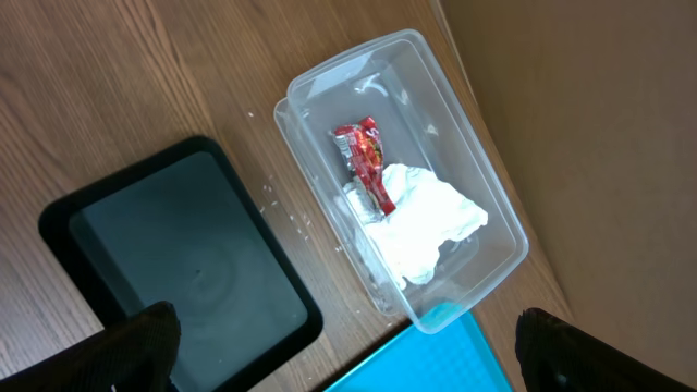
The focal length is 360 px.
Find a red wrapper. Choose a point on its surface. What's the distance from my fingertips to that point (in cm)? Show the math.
Where the fingertips would meet: at (346, 322), depth: about 9.5 cm
Red wrapper: at (356, 137), depth: about 46.4 cm
Ahead = object depth - fingertip depth = 46.4 - 9.5 = 36.9 cm
Right of the fingertips: about 0.9 cm
Down from the fingertips: about -11.2 cm
Distance = sqrt(ahead^2 + right^2 + down^2) = sqrt(36.9^2 + 0.9^2 + (-11.2)^2) = 38.6 cm
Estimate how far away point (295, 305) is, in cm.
44.3
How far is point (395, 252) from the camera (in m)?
0.466
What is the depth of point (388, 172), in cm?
47.4
